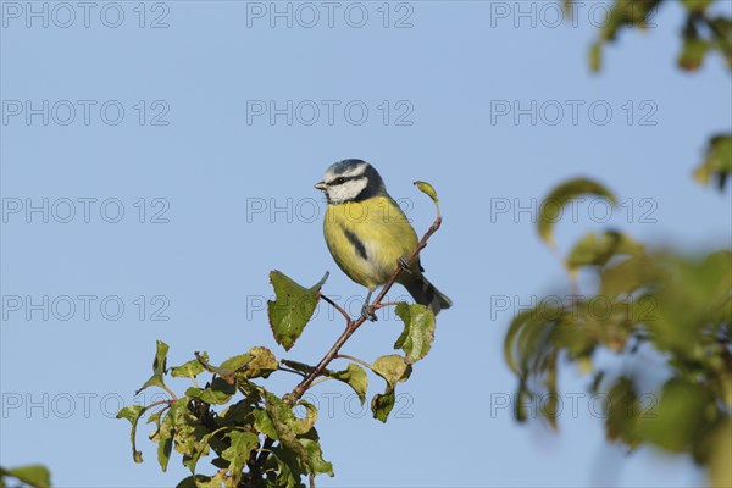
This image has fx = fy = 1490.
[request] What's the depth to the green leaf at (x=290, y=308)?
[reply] I'd estimate 80.1 centimeters.
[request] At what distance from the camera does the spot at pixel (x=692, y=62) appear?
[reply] I'd estimate 59.3 centimeters.
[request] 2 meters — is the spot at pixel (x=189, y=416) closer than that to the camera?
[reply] Yep
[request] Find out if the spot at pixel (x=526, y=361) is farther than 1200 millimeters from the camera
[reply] Nope
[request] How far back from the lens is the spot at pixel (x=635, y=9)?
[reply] 59.5 centimeters from the camera.
